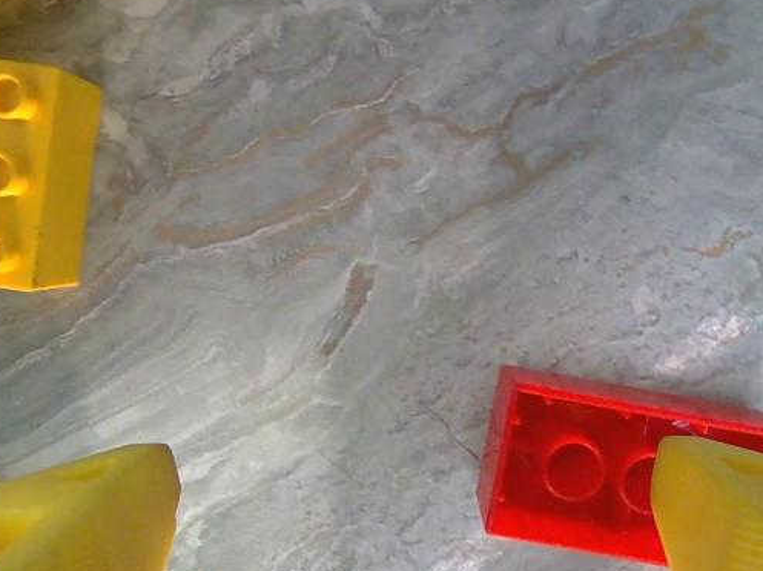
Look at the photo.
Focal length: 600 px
(1) Taking the yellow brick located at x=0, y=132 as reference, does the red lego located at x=570, y=450 lie to the right or left of it in the picture?
Solution: right
(2) Would the fingertips overshoot the level of the yellow brick located at x=0, y=132 were the gripper moved 80 mm forward along its axis?
Solution: yes
(3) Regarding the picture, is the red lego located at x=570, y=450 down or up from the yellow brick located at x=0, y=132?
Solution: down
